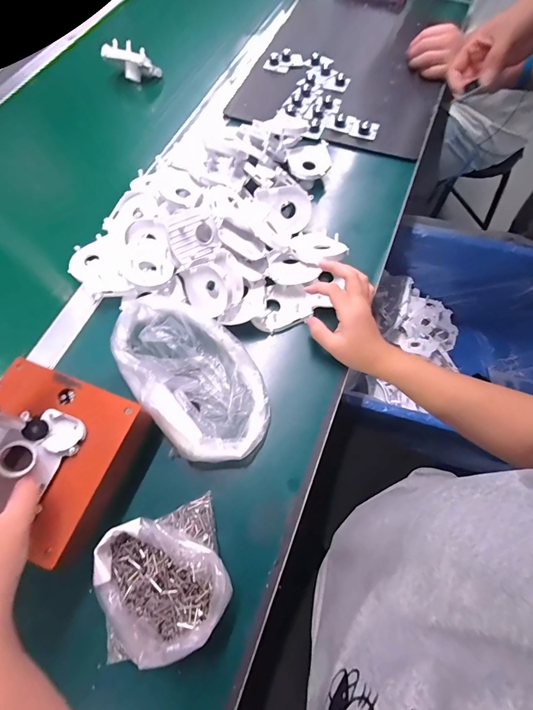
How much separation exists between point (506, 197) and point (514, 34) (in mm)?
818

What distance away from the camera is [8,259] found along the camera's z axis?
0.834 metres

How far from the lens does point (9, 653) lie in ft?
0.688

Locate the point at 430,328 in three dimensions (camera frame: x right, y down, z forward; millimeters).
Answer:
(393, -64, 797)

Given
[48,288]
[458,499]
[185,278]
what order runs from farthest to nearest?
1. [48,288]
2. [185,278]
3. [458,499]

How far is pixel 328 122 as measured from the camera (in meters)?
0.590

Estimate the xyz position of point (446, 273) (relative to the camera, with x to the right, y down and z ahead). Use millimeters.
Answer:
(417, -188, 771)

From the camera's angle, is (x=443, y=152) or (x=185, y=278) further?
(x=443, y=152)

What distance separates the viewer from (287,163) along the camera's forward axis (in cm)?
52.8

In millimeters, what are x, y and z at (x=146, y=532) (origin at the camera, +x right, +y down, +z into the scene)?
(-110, 163, 304)

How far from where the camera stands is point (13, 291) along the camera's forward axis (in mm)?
864

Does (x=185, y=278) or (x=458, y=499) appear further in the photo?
(x=185, y=278)

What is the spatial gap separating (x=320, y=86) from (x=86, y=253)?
533mm

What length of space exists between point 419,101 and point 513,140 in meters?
0.412

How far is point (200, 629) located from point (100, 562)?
102mm

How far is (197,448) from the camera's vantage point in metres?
0.345

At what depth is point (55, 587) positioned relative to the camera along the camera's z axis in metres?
0.313

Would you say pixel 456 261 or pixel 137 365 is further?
pixel 456 261

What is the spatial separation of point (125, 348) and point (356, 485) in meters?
0.402

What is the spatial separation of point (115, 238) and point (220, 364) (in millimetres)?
251

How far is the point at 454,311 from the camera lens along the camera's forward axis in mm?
863

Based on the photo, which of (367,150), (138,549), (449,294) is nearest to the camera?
(138,549)

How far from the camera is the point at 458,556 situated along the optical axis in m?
0.217
